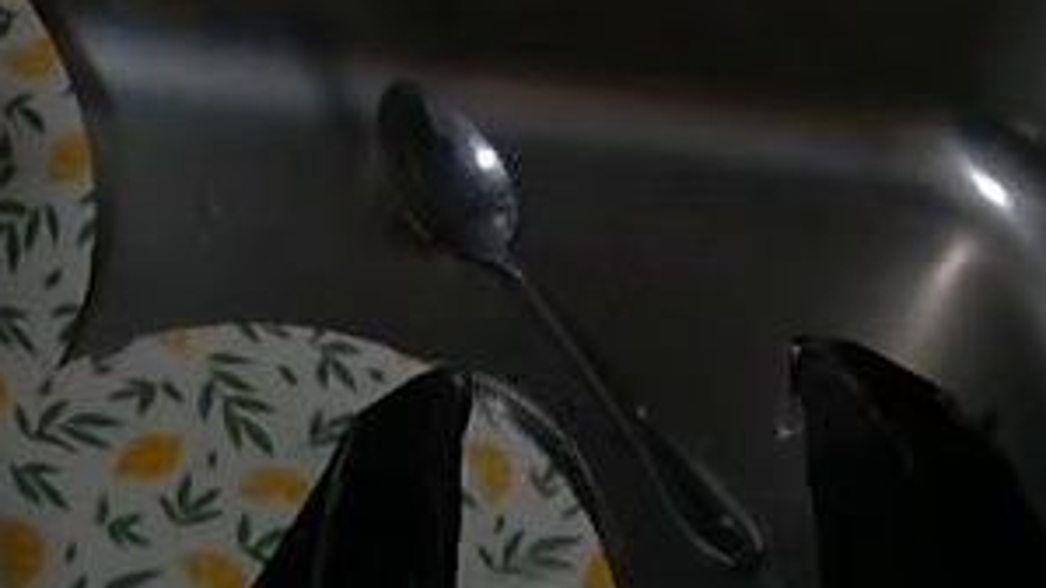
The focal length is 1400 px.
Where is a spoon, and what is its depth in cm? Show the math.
Location: (446, 173)
Endpoints: (382, 95), (758, 566)
Size in the image = √((758 − 382)² + (566 − 95)²) = 603 px
True size ≈ 18.3 cm
Distance = focal length × true size / size in the image = 1400 × 18.3 / 603 = 42.5 cm
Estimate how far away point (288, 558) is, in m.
0.086
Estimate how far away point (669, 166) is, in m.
0.457
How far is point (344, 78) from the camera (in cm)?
44.3
